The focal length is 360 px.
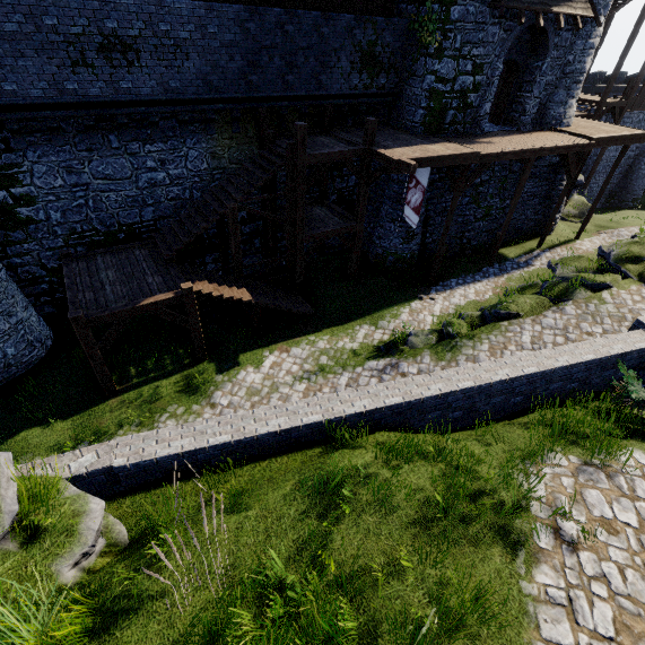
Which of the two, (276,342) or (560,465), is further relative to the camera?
(276,342)

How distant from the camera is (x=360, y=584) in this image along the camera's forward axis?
170 inches

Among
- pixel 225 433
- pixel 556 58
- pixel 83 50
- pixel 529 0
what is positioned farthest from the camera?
pixel 556 58

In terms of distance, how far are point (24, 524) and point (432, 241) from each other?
18.5m

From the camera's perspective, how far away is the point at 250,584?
13.7 ft

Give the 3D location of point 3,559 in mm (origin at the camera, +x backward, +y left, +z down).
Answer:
(-3919, 3467, 2579)

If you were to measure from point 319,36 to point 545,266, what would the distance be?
15469mm

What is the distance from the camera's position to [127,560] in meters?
4.37

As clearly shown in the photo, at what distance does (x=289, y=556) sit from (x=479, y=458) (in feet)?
11.0

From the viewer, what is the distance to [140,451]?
17.8 ft

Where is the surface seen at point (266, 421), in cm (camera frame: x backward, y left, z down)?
(-594, 93, 163)

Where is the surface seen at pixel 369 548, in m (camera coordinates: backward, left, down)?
(-4.63, -0.60, 2.86)

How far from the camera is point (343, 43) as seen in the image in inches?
554

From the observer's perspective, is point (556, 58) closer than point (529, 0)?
No

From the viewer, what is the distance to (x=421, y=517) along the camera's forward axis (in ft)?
16.1

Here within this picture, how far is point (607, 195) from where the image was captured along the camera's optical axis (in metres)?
33.3

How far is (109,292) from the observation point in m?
10.8

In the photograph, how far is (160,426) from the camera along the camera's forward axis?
1098 centimetres

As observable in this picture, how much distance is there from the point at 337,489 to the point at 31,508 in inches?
148

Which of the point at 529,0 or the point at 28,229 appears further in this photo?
the point at 529,0

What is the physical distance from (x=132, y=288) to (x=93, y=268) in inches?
79.7

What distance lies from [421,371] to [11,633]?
10.7 metres

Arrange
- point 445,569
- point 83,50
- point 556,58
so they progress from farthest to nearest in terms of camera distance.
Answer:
point 556,58 → point 83,50 → point 445,569
